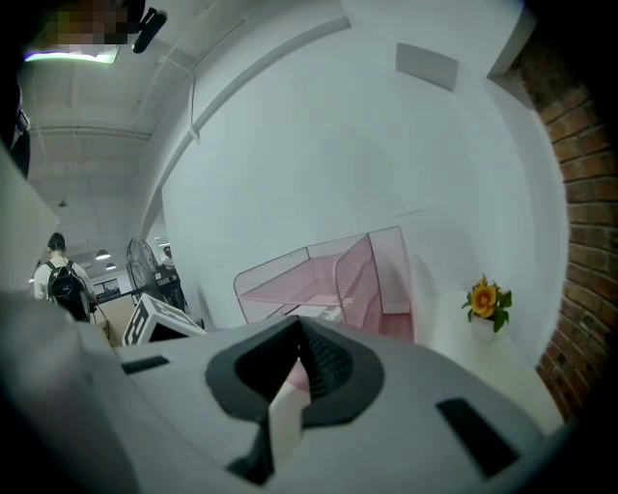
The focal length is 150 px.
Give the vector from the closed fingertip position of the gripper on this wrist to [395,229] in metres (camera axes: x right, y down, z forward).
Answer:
(0.256, -0.100, 0.261)

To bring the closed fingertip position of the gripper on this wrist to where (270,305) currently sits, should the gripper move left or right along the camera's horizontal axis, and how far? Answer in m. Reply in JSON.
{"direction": "left", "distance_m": 0.078}

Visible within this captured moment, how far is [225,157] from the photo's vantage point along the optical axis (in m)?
0.693

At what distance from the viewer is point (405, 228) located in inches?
16.34

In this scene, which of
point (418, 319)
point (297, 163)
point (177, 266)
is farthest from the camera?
point (177, 266)

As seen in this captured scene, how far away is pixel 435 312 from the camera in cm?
39.2

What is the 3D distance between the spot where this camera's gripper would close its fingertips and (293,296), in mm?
320

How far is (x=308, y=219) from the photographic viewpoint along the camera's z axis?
552 mm

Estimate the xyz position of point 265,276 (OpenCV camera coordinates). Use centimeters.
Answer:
(-9.9, 7.4, 34.6)

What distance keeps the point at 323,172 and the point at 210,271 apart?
956mm

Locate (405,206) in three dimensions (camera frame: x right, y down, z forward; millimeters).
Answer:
(317, -125, 404)

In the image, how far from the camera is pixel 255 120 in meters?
0.576

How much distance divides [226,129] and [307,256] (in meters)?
0.878

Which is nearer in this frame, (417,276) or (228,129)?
(417,276)

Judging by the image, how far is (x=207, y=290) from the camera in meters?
1.006

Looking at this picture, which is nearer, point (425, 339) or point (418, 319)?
point (425, 339)

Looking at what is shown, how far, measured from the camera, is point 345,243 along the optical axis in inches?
18.05

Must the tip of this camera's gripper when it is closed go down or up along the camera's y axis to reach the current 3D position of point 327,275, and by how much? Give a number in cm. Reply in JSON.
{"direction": "down", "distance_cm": 5.2}

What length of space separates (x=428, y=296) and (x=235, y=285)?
592mm

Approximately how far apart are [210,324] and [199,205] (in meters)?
1.075

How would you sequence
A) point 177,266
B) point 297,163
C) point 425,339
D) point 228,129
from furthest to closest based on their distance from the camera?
point 177,266
point 228,129
point 297,163
point 425,339

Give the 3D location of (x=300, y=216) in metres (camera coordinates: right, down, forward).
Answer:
(-0.019, -0.115, 0.562)

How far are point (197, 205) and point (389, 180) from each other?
1138 mm

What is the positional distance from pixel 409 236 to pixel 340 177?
0.308 m

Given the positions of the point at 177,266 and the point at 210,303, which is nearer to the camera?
the point at 210,303

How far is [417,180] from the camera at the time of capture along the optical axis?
14.64 inches

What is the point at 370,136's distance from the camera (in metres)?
0.404
